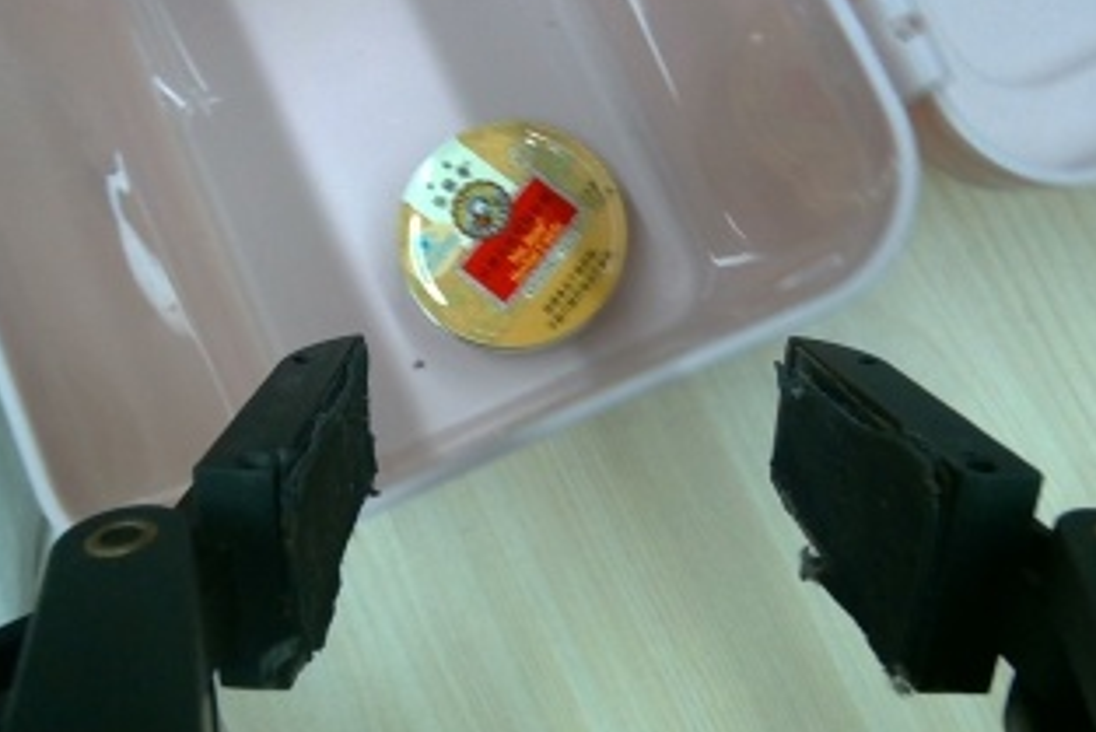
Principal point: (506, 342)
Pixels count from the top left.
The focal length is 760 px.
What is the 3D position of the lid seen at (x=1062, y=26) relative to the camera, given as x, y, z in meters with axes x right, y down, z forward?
[0.118, -0.067, 0.160]
